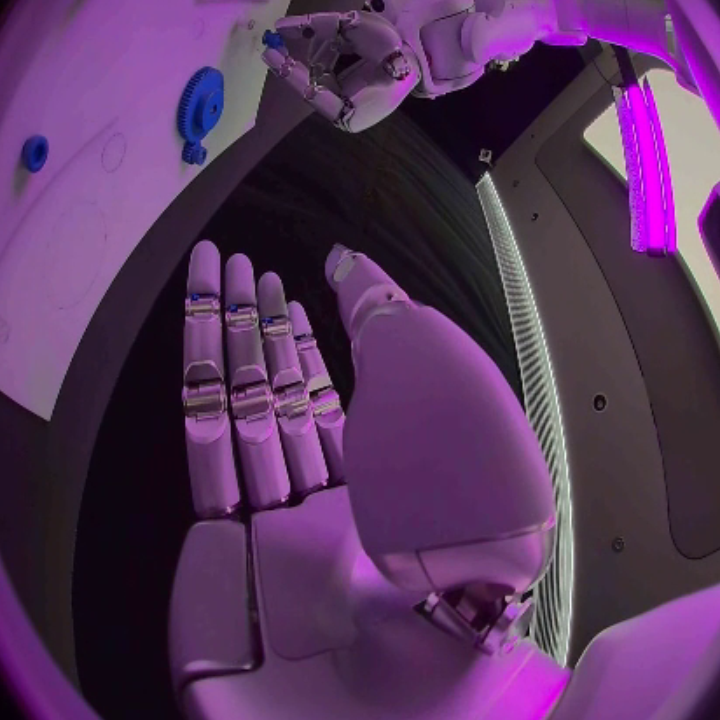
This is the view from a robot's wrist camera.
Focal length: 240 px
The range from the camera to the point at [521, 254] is 1.79 m.
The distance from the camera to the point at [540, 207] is 1.60 m.
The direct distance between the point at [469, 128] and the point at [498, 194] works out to 0.74 m.
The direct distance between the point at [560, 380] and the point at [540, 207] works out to 1.34 m.
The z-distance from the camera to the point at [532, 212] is 1.70 m.
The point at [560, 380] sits 1.26 m from the camera.
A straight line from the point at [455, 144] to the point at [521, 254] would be 1.41 m long.
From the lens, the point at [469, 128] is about 2.03 m away.
